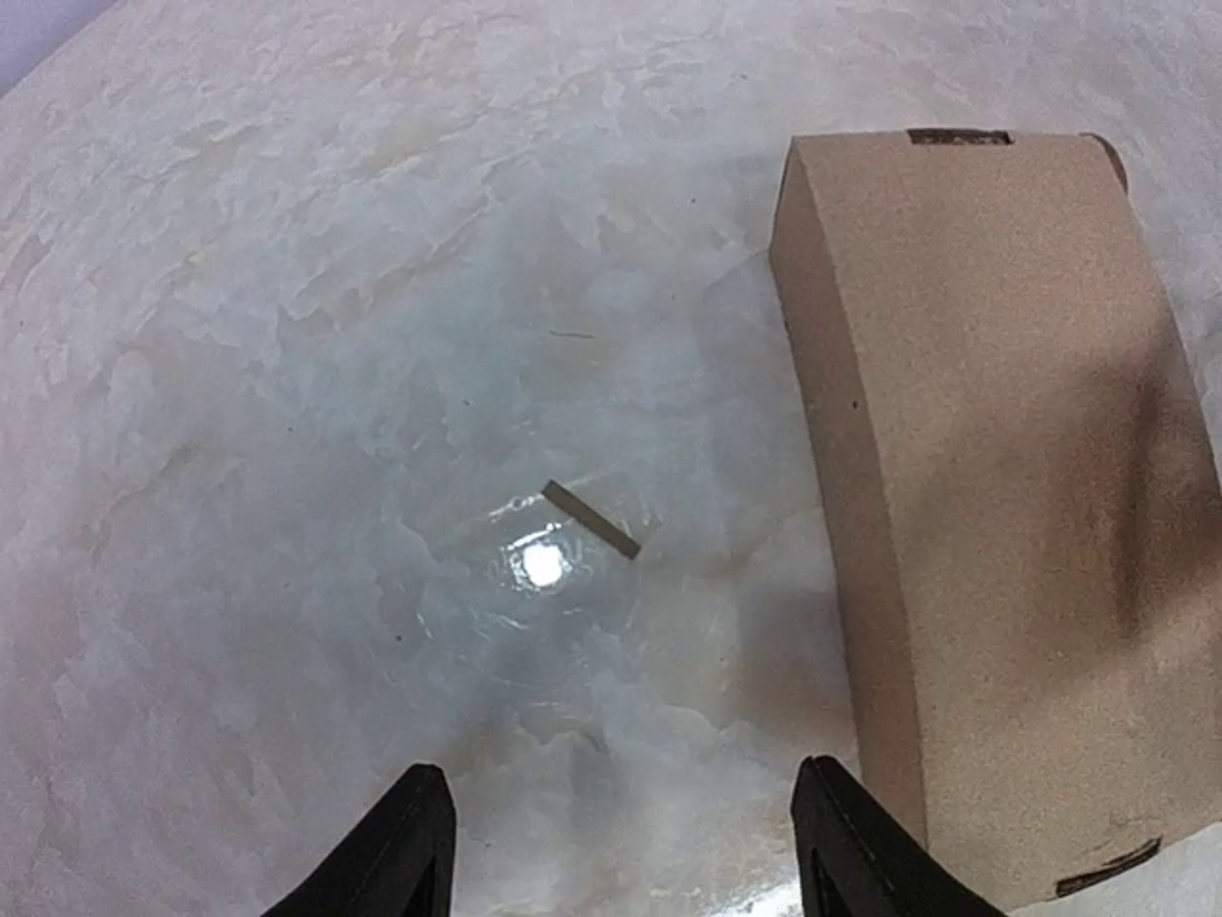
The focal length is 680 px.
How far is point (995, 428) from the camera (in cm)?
12.2
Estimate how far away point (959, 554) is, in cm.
11.7
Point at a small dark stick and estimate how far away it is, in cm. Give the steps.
Position in the image: (558, 495)
Opposite edges: (545, 486), (638, 553)
Apparent span = √((638 - 545)² + (553 - 486)²) = 115 px
True span ≈ 3.1 cm
Depth = focal length · true span / apparent span = 680 · 3.1 / 115 = 18.3 cm
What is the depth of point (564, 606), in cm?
17.5
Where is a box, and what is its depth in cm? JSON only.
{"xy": [1012, 444], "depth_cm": 12.1}
